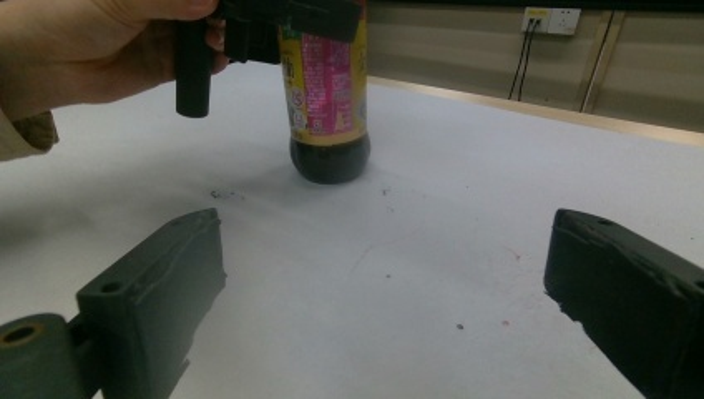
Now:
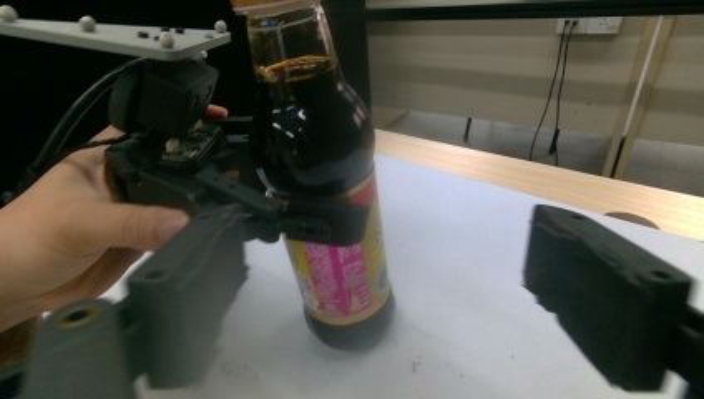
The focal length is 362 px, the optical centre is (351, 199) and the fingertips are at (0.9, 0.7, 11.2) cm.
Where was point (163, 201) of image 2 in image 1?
out of view
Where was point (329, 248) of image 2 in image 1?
[324, 50]
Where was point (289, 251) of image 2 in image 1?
[286, 65]
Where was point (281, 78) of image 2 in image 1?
out of view
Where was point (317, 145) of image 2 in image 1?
out of view
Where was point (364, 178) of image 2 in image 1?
out of view
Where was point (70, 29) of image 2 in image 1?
out of view
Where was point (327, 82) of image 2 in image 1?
out of view
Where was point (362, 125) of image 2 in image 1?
out of view
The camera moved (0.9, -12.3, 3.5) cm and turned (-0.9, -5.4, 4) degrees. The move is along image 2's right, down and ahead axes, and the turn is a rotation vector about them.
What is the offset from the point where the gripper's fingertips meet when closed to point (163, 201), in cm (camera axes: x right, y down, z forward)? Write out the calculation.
In image 1: out of view, so can't triangulate
Depth ≈ 16.6 cm
Right of the camera = (x - centre x) · depth / focal length = (163 - 351) · 16.6 / 362 = -8.6 cm
Down from the camera = (y - centre y) · depth / focal length = (201 - 199) · 16.6 / 362 = 0.1 cm
From the fingertips = (right, down, depth) - fingertips = (-8.6, 0.1, 16.6) - (0.9, 0.7, 11.2) = (-9.5, -0.6, 5.4) cm
Would the fingertips close on that exact spot? no
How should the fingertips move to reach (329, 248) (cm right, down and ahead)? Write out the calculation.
In image 1: (324, 50)
Lens distortion: small
With the camera's turn undone = (324, 50) rotated by (0.9, 5.4, -4) degrees = (348, 45)
Disparity in y = 45 - 248 = -203 px
Pixels from centre = 45 - 199 = -154 px
Depth = (focal length · move down - pixels from centre · move ahead) / disparity = (362 · (-12.3) - (-154) · 3.5) / (-203) = (-4452.6 - (-539)) / (-203) = -3913.6 / (-203) = 19.3 cm
Right of the camera = (x - centre x) · depth / focal length = (329 - 351) · 19.3 / 362 = -1.2 cm
Down from the camera = (y - centre y) · depth / focal length = (248 - 199) · 19.3 / 362 = 2.6 cm
From the fingertips = (right, down, depth) - fingertips = (-1.2, 2.6, 19.3) - (0.9, 0.7, 11.2) = (-2.1, 1.9, 8.1) cm
Would the fingertips close on that exact spot? no
